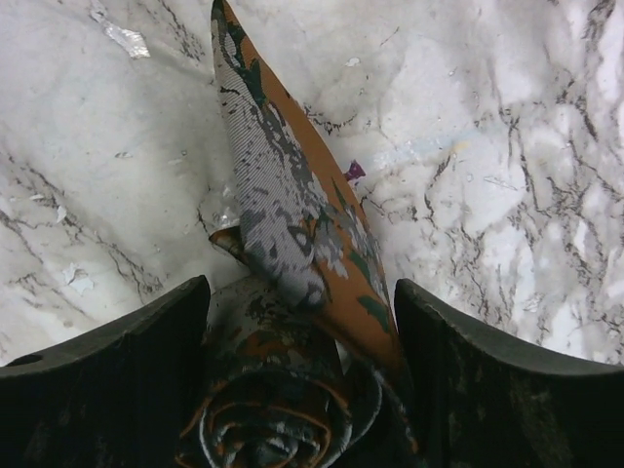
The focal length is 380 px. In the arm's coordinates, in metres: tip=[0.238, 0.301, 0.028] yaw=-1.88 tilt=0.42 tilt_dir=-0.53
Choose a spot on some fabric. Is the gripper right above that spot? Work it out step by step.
Fabric: pixel (280, 405)
Going straight down, the gripper lands at: (300, 286)
Offset right in the picture ≈ -0.009 m
Offset up in the picture ≈ -0.022 m
Picture right, in the arm's axes = (cos(yaw), sin(yaw)) = (cos(-1.88), sin(-1.88)) = (-0.304, -0.953)
Picture up, in the arm's axes = (-sin(yaw), cos(yaw)) = (0.953, -0.304)
Move = offset right × picture right + offset up × picture up = -0.009 × (-0.304, -0.953) + (-0.022) × (0.953, -0.304) = (-0.018, 0.015) m
New position = tip + move = (0.238, 0.301) + (-0.018, 0.015) = (0.220, 0.316) m
Length of the move = √((-0.018)² + 0.015²) = 0.023 m
Lined up (within 0.02 m)? 0.023 ≥ 0.02, so no
